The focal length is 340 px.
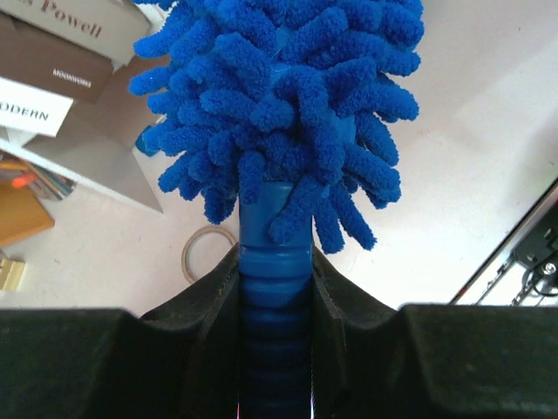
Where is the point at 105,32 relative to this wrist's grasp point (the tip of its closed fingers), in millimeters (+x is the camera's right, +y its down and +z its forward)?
(-142, -163, 131)

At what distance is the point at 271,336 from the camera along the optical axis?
0.105m

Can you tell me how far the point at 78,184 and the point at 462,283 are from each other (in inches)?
25.44

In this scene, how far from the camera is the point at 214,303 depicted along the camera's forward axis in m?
0.083

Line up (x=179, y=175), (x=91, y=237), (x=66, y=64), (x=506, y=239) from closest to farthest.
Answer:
1. (x=179, y=175)
2. (x=66, y=64)
3. (x=506, y=239)
4. (x=91, y=237)

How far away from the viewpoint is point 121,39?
0.290m

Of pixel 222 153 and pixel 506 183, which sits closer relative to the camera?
pixel 222 153

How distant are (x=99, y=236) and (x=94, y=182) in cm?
19.1

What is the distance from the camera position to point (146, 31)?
298 millimetres

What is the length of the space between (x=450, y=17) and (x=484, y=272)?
0.379 meters

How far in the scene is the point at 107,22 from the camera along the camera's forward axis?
27.5 cm

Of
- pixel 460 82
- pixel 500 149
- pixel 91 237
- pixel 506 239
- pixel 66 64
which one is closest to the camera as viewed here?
pixel 66 64

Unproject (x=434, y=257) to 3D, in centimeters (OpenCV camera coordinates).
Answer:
(19.1, 6.0, 41.8)

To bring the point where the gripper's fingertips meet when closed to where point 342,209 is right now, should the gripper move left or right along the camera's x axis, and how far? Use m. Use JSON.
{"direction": "right", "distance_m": 0.022}

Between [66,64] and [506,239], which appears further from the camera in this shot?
[506,239]

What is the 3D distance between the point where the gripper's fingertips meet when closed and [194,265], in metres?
0.387

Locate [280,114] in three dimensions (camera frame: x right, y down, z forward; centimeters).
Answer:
(0.0, -2.5, 9.2)

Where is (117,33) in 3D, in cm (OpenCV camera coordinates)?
(-13.6, -14.8, 28.6)

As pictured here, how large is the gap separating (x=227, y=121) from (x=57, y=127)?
0.279 m

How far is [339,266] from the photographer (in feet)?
1.474

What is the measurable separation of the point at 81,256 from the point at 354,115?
606 mm

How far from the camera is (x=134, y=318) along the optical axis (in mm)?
37

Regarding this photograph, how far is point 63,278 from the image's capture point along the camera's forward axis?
577 mm

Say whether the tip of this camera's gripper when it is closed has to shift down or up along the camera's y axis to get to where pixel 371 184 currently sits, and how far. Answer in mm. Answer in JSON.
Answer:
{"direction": "up", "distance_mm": 25}

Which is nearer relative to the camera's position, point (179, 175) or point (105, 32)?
point (179, 175)

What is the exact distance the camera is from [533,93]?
1.445 ft

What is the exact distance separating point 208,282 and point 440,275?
38.4cm
